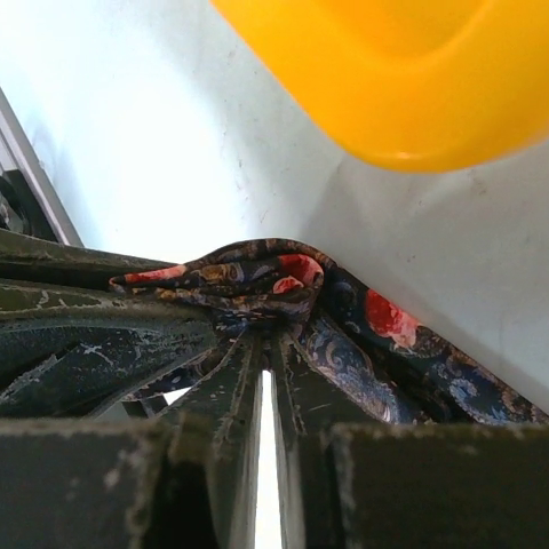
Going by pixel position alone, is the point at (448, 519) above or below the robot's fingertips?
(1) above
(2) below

2

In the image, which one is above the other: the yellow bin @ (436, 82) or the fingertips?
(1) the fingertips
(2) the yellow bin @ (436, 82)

2

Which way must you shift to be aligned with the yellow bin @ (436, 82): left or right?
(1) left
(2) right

2

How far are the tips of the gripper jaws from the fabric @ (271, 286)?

2 cm

